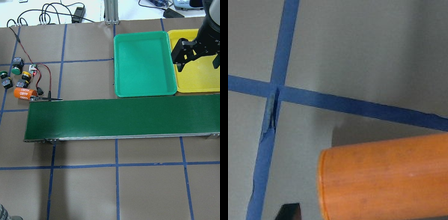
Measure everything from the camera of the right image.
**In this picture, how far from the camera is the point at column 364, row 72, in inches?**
8.8 in

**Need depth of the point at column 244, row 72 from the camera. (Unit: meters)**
0.236 m

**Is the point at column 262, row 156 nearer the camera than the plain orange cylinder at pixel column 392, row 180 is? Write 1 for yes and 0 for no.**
0

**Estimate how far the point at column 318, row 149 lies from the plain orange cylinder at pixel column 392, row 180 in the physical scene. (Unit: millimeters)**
67 mm

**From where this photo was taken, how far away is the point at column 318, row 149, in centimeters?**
23.4 cm

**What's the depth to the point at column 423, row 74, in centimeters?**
21.8 cm

